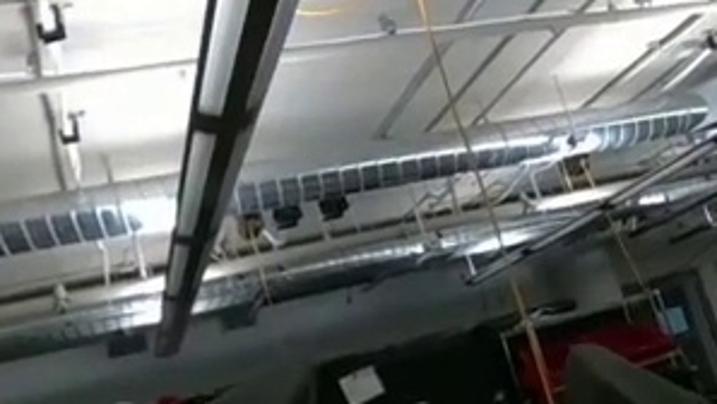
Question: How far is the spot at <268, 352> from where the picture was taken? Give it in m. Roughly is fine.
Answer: About 5.29 metres from the camera.

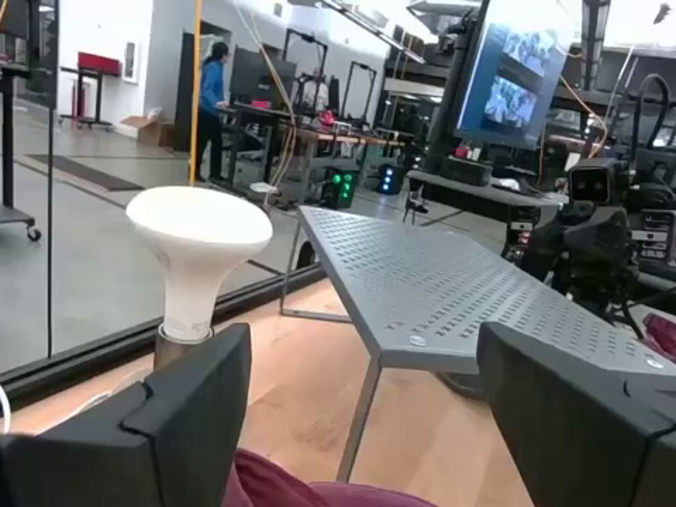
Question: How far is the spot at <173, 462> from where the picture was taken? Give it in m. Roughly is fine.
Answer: About 0.06 metres from the camera.

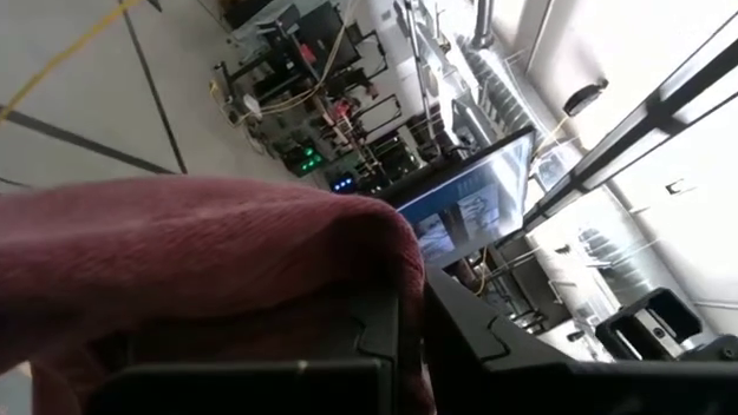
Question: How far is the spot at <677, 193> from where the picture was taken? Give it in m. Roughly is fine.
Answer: About 3.09 metres from the camera.

